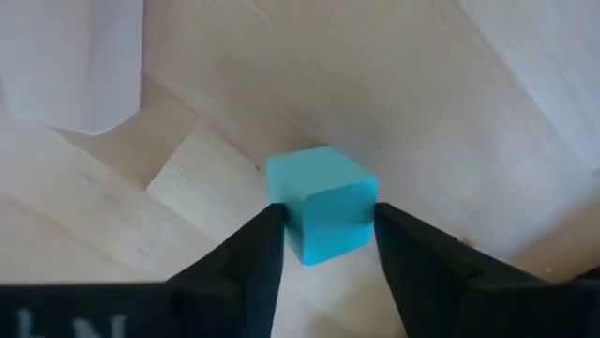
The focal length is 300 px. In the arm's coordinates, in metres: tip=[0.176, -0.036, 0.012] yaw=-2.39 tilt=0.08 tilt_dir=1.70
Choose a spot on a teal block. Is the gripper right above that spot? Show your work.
Teal block: pixel (322, 216)
Going straight down, the gripper lands at: (329, 218)
Error right in the picture: about -0.002 m
Error up in the picture: about 0.006 m
Picture right, in the arm's axes = (cos(yaw), sin(yaw)) = (cos(-2.39), sin(-2.39)) = (-0.731, -0.683)
Picture up, in the arm's axes = (-sin(yaw), cos(yaw)) = (0.683, -0.731)
Move = error right * picture right + error up * picture up = -0.002 * (-0.731, -0.683) + 0.006 * (0.683, -0.731) = (0.006, -0.003) m
New position = tip + move = (0.176, -0.036) + (0.006, -0.003) = (0.182, -0.039) m
Distance to move = sqrt(0.006^2 + (-0.003)^2) = 0.007 m
Lined up (within 0.02 m)? 0.007 < 0.02, so yes
